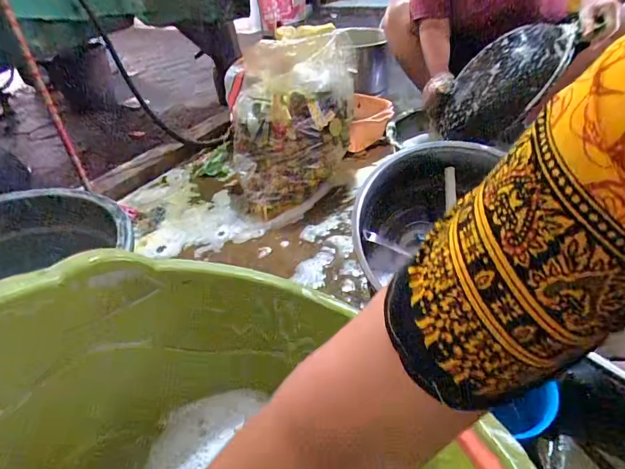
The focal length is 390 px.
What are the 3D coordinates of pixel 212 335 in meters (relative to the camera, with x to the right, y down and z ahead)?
(-0.128, 0.129, 0.490)

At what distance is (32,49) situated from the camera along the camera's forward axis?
3.487ft

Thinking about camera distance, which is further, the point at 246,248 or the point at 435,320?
the point at 246,248

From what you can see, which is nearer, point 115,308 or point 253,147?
point 115,308

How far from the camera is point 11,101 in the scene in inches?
72.26

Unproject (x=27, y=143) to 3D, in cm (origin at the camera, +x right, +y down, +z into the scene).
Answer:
(-115.7, -36.8, 156.2)

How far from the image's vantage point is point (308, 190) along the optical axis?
107.2cm

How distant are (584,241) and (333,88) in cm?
113.3

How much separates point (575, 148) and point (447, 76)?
1.012 metres

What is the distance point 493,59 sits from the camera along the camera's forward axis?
894 millimetres

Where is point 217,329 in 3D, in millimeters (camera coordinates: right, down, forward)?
(-120, 120, 490)

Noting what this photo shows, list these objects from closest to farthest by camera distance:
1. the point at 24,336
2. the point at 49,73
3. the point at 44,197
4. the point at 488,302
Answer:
the point at 488,302 < the point at 24,336 < the point at 44,197 < the point at 49,73

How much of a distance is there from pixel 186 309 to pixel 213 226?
0.589 meters

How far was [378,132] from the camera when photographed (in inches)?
49.43

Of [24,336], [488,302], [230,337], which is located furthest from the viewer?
[230,337]

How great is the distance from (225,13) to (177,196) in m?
0.853

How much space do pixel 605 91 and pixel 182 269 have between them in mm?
419

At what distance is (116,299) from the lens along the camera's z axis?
0.432m

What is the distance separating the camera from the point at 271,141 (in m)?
1.022

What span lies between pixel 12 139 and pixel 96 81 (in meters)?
0.695

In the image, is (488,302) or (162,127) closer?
(488,302)

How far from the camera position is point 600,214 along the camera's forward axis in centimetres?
14.7

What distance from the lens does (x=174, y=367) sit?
1.579 feet
